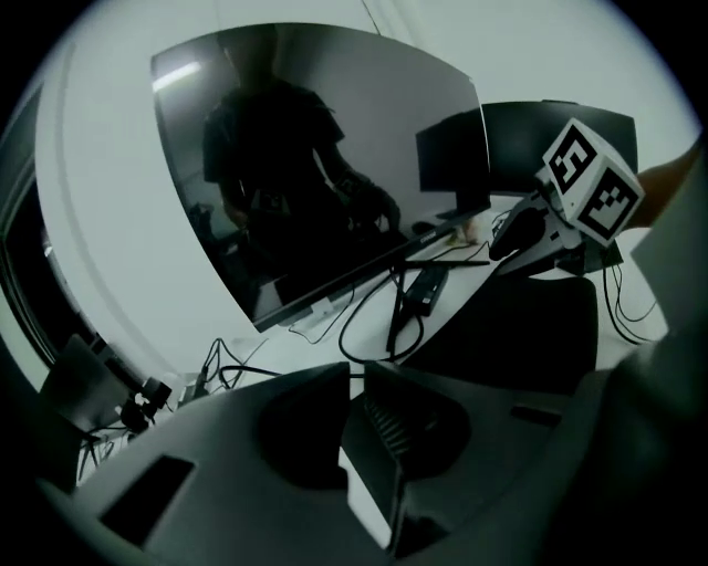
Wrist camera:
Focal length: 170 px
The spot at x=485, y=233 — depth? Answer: The depth is 40.7 cm.
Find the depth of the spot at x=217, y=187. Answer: Approximately 12.7 cm.
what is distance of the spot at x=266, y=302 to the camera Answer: It's 19.3 cm away.
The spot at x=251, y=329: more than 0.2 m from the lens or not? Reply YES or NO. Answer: YES
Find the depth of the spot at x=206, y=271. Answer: 29.9 cm or so.
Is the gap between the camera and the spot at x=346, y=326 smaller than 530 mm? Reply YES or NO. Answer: YES
